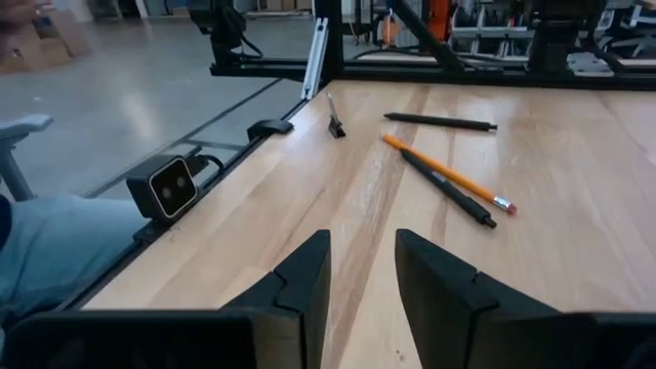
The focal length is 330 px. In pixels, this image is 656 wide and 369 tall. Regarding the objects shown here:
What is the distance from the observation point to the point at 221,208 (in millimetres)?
314

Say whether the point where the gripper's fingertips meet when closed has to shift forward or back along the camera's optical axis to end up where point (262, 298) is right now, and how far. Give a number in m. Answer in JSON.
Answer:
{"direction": "back", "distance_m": 0.048}

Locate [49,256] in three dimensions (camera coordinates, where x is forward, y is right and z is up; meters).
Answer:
(0.459, -0.393, -0.099)

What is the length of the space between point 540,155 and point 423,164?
0.426ft

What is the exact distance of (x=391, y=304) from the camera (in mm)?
214

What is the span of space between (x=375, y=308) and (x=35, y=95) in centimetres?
454.3

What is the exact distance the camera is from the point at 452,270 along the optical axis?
0.074 m

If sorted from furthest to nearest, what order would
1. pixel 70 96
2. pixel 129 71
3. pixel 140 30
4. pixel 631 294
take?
pixel 140 30
pixel 129 71
pixel 70 96
pixel 631 294

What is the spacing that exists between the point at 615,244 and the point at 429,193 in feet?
0.461

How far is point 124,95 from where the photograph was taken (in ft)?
10.536

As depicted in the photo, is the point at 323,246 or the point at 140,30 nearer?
the point at 323,246

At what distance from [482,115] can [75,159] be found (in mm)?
2545

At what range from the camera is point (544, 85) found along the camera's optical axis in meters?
0.509

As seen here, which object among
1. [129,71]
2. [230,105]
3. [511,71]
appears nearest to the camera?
[511,71]

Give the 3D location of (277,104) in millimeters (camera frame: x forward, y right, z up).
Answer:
(2829, -446, 702)

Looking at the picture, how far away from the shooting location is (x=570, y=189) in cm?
30.0

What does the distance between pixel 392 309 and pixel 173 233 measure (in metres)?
0.197

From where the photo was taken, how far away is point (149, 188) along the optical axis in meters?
0.271

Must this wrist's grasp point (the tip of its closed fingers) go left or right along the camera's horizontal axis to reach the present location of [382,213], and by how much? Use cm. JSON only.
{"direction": "right", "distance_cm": 3.6}

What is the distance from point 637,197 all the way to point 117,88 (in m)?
4.131

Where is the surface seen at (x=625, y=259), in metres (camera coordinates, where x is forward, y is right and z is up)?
(0.229, 0.208, -0.052)

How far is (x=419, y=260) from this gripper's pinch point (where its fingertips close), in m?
0.030

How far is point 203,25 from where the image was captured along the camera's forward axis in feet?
2.132

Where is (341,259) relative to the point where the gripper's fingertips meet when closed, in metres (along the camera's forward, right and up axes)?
(0.141, -0.001, -0.037)

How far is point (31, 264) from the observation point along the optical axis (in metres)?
0.450

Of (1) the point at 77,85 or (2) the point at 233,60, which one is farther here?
(1) the point at 77,85

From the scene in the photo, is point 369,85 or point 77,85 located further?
point 77,85
